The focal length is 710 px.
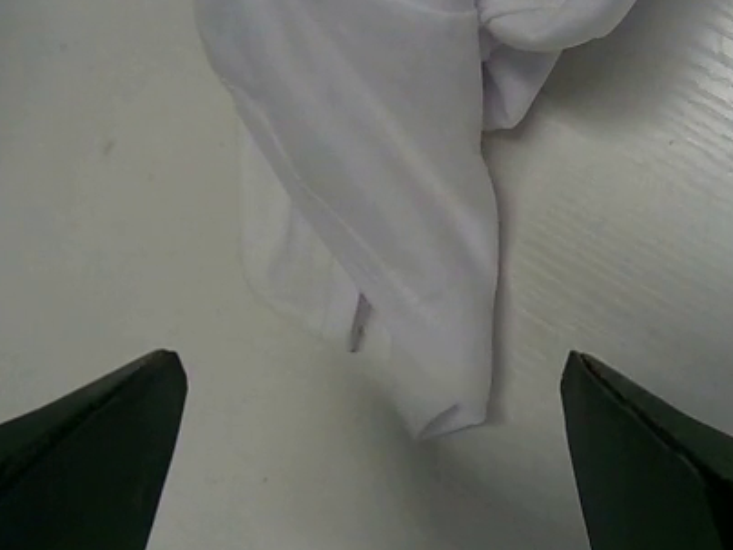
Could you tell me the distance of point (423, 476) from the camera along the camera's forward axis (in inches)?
8.99

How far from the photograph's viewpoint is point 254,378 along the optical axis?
26.0 centimetres

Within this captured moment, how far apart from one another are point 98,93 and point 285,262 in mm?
113

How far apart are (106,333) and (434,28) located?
0.20 metres

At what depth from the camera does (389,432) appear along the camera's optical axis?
0.23 metres

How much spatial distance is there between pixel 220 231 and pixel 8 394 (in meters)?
0.15

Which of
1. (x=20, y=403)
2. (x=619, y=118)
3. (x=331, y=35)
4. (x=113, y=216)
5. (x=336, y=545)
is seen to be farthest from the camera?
(x=20, y=403)

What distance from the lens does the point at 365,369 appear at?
0.24 metres

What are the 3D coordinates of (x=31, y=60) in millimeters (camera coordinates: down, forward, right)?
(-91, 310, -142)

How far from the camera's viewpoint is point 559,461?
20.6cm

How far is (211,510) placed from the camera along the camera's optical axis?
0.27m

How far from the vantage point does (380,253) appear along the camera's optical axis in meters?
0.21

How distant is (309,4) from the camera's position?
0.17 meters

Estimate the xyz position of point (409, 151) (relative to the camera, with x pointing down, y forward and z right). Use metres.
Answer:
(-0.033, 0.189, 0.011)

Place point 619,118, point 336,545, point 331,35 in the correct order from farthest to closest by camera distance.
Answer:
point 336,545, point 619,118, point 331,35

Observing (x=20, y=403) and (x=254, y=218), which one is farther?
(x=20, y=403)

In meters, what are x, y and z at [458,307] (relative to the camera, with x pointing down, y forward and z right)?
(0.010, 0.212, 0.028)

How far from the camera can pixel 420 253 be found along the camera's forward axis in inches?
8.17

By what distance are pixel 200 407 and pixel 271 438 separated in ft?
0.11

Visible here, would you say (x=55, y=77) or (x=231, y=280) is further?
(x=55, y=77)

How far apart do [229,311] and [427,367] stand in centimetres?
8.3

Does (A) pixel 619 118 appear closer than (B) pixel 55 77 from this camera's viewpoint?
Yes

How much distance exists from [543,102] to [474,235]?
0.04 meters
